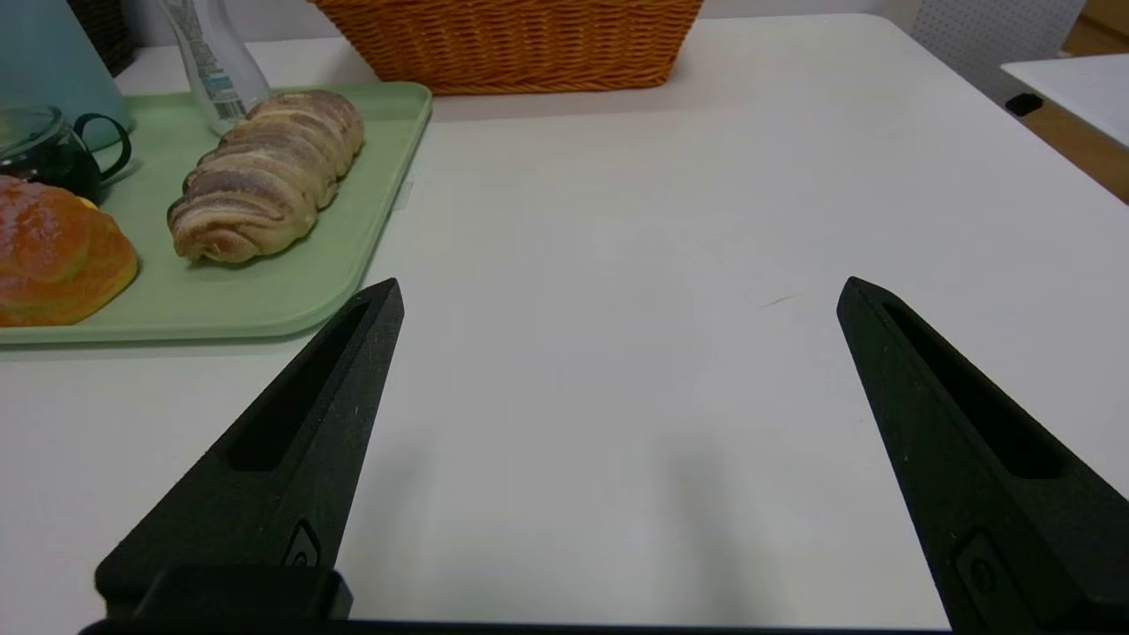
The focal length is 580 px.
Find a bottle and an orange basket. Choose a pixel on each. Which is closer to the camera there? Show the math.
Bottle: at (213, 65), depth ≈ 37.1 cm
Orange basket: at (512, 40), depth ≈ 42.2 cm
Depths: 37.1 < 42.2
Closer to the camera: bottle
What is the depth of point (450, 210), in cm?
32.7
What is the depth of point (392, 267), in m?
0.288
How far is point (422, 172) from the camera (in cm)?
36.4
